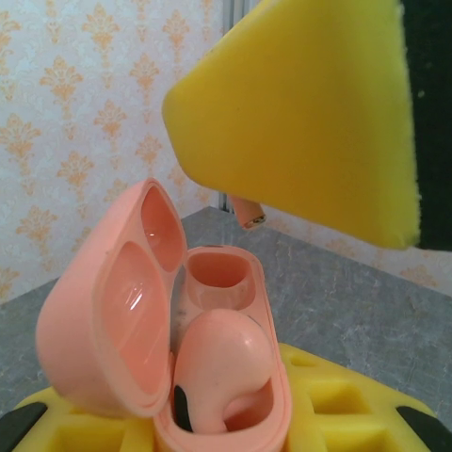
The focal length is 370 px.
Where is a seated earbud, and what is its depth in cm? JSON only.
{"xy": [224, 363], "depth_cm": 5.5}
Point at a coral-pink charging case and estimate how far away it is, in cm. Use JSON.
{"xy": [103, 324], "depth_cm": 5.2}
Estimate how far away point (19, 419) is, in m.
0.06
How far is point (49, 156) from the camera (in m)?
0.51
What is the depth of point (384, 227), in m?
0.05
